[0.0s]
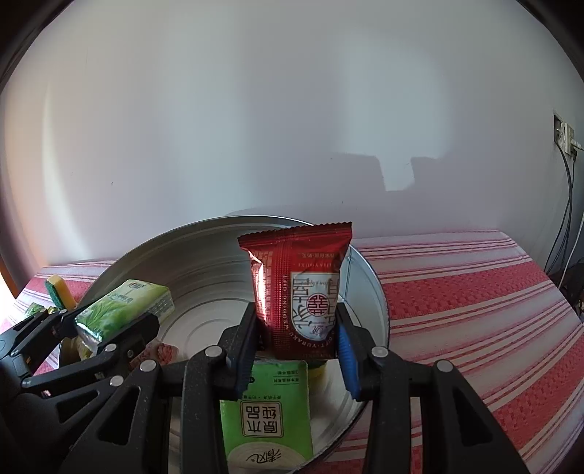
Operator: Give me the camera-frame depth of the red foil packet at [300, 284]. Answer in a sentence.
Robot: The red foil packet at [300, 284] is at a depth of 9.9 cm.
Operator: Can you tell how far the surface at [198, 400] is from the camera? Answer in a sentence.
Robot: From where the picture was taken, the surface at [198, 400] is about 5.1 cm away.
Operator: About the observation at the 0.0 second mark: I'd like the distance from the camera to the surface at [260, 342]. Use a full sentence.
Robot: The distance from the camera to the surface at [260, 342] comes out to 10.3 cm.
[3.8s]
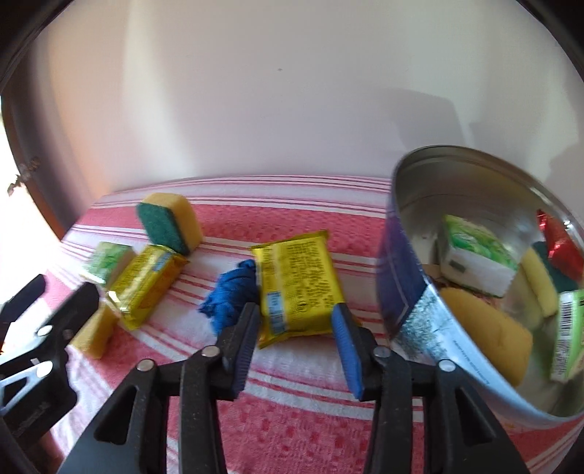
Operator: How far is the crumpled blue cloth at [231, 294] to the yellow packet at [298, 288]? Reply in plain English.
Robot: Straight-line distance, the crumpled blue cloth at [231, 294] to the yellow packet at [298, 288]: 4.1 cm.
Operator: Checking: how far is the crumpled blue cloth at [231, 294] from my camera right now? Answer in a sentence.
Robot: Measured from the camera, the crumpled blue cloth at [231, 294] is 13.5 cm away.
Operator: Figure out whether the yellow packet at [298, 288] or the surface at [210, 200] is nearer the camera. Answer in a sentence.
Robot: In this photo, of the surface at [210, 200] and the yellow packet at [298, 288], the one closer to the camera is the yellow packet at [298, 288].
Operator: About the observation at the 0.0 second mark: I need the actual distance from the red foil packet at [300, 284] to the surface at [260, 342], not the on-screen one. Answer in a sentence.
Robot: From the red foil packet at [300, 284] to the surface at [260, 342] it is 3.6 cm.
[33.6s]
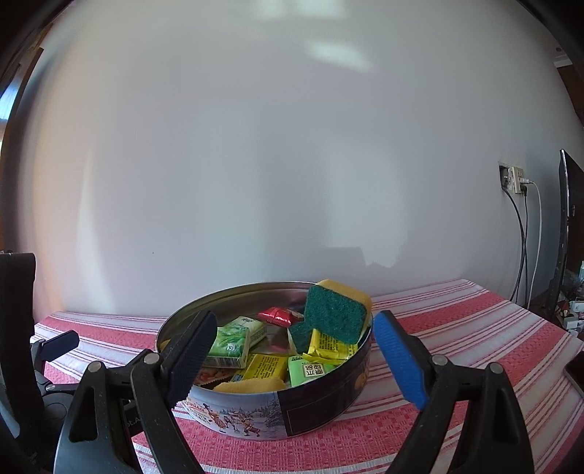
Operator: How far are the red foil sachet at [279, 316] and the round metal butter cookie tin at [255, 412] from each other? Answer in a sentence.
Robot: Going straight from the red foil sachet at [279, 316] to the round metal butter cookie tin at [255, 412] covers 17.8 cm.
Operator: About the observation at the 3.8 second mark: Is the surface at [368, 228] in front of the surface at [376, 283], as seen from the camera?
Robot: Nope
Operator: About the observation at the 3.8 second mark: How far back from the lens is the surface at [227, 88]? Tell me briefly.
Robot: The depth of the surface at [227, 88] is 20.8 cm.
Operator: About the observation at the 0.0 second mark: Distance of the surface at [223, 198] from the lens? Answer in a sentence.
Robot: Measured from the camera, the surface at [223, 198] is 27.9 cm away.
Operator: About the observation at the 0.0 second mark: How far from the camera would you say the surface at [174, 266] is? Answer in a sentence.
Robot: The range from the camera to the surface at [174, 266] is 23.3 cm.
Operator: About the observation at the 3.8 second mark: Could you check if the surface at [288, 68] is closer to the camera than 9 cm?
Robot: Nope
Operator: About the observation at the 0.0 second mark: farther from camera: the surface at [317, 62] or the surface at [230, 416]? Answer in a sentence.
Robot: In terms of distance to the camera, between the surface at [317, 62] and the surface at [230, 416] the larger belongs to the surface at [317, 62].
